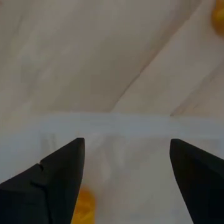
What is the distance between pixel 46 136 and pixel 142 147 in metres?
0.096

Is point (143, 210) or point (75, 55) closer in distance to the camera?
point (75, 55)

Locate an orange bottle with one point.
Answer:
(86, 204)

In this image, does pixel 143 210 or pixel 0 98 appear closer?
pixel 0 98

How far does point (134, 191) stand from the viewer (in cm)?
21.8

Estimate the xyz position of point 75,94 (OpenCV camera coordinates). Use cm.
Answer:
(-3.4, -1.6, 18.6)

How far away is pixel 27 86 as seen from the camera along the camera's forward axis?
18.2 centimetres

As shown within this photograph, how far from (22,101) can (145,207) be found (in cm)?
17.2

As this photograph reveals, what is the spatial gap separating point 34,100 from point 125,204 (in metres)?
0.147

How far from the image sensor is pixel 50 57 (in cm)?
17.6

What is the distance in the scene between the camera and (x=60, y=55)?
0.577ft

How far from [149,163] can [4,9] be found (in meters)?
0.192

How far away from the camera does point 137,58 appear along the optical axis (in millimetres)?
179

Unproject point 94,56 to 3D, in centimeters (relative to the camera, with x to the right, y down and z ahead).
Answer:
(-1.5, -4.9, 17.7)

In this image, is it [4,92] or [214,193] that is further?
[4,92]

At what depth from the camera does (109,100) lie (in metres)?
0.189

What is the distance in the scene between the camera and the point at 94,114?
7.57 inches

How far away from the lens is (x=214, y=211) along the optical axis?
0.222 ft
